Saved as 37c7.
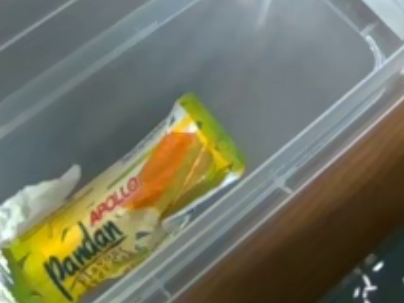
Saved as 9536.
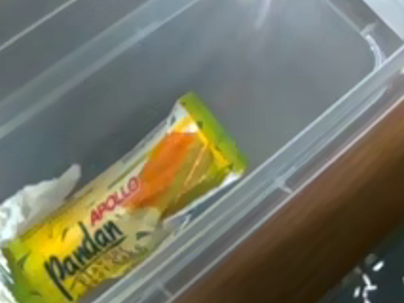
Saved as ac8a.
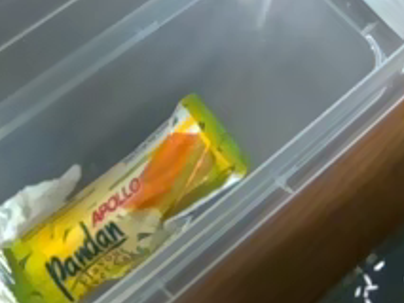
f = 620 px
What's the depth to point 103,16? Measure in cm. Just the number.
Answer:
32.5
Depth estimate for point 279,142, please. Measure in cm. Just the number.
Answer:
34.7
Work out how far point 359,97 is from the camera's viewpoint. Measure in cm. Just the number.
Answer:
27.4
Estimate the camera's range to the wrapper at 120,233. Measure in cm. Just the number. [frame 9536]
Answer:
29.5
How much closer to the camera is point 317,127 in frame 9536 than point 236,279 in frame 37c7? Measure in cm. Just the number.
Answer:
5.7
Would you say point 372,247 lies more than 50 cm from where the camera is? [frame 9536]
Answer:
No.
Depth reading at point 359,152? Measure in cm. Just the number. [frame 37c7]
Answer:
34.8
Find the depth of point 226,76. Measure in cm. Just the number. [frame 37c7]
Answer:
35.8
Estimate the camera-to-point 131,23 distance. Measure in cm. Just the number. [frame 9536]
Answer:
34.9
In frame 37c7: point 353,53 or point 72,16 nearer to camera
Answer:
point 72,16
